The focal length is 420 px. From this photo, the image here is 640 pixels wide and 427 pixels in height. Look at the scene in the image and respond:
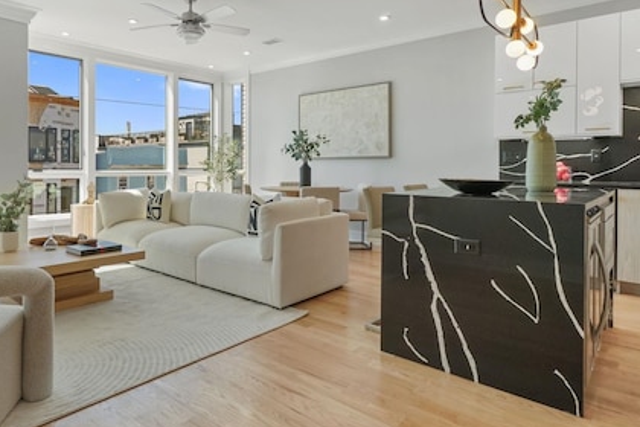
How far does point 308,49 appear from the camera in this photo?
622 centimetres

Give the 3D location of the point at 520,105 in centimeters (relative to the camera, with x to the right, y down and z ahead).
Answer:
(207, -115, 471)

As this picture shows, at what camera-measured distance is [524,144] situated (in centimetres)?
492

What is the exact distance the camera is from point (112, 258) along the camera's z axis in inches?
124

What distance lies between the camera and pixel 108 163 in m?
6.16

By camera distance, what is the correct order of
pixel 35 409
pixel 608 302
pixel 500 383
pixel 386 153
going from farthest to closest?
pixel 386 153
pixel 608 302
pixel 500 383
pixel 35 409

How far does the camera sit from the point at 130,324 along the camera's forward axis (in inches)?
111

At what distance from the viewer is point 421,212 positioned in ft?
8.00

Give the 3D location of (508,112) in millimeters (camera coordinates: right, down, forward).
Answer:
(1975, -1111, 4785)

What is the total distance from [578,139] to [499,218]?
126 inches

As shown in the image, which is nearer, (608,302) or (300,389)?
(300,389)

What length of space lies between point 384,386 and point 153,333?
57.8 inches

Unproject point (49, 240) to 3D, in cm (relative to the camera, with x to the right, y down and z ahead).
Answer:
(-230, 23, 334)

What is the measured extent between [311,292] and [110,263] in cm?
161

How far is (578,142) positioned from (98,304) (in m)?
4.87

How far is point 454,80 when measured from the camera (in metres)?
5.40

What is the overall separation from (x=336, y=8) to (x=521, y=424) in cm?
413

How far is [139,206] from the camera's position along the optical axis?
4850mm

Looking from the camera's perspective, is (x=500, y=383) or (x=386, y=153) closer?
(x=500, y=383)

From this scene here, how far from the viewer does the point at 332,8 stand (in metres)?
4.58

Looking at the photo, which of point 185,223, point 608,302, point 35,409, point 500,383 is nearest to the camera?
point 35,409

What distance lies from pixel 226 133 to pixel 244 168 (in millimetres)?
796

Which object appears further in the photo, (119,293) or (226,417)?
(119,293)
